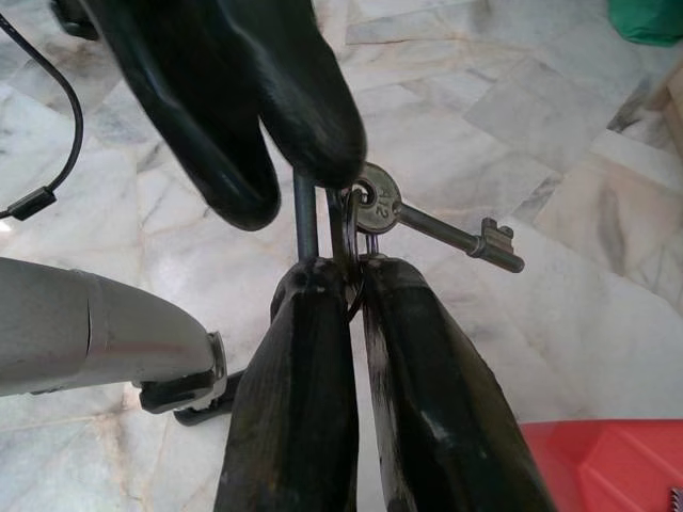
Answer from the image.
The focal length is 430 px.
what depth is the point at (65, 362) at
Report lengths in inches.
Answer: I'd estimate 12.2 in.
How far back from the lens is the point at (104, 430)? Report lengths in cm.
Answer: Its depth is about 81.5 cm.
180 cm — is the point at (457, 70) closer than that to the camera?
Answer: yes
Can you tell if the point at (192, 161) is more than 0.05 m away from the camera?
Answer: yes
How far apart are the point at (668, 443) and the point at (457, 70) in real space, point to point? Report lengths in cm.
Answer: Roughly 113.2 cm in a straight line.
